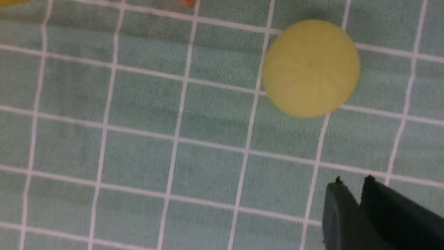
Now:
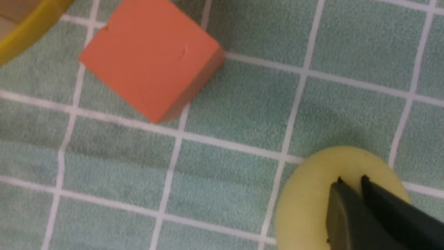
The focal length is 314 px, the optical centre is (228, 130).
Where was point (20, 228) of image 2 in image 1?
[90, 93]
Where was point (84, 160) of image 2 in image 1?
[131, 43]
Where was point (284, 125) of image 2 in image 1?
[267, 7]
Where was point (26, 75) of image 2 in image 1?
out of view
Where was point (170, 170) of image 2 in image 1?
[190, 44]
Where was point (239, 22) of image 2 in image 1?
out of view
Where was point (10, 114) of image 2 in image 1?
[78, 13]
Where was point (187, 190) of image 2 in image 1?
[202, 59]
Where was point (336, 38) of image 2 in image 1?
out of view
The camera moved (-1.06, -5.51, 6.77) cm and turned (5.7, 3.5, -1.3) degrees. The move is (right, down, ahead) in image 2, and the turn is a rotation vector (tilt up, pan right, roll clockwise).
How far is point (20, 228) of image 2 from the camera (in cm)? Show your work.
Same point in image 1: (90, 93)
Lens distortion: small
With the camera's turn undone = (90, 93) rotated by (-5.7, -3.5, 1.3) degrees = (68, 120)
Disparity in y = 120 - 228 = -108 px
Pixels from centre = 120 - 130 = -10 px
Depth = (focal length · move down - pixels from centre · move ahead) / disparity = (314 · (-5.51) - (-10) · 6.77) / (-108) = (-1730.14 - (-67.7)) / (-108) = -1662.44 / (-108) = 15.4 cm
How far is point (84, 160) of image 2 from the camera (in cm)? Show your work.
Same point in image 1: (131, 43)
Lens distortion: small
With the camera's turn undone = (131, 43) rotated by (-5.7, -3.5, 1.3) degrees = (114, 72)
Disparity in y = 72 - 160 = -88 px
Pixels from centre = 72 - 130 = -58 px
Depth = (focal length · move down - pixels from centre · move ahead) / disparity = (314 · (-5.51) - (-58) · 6.77) / (-88) = (-1730.14 - (-392.66)) / (-88) = -1337.48 / (-88) = 15.2 cm
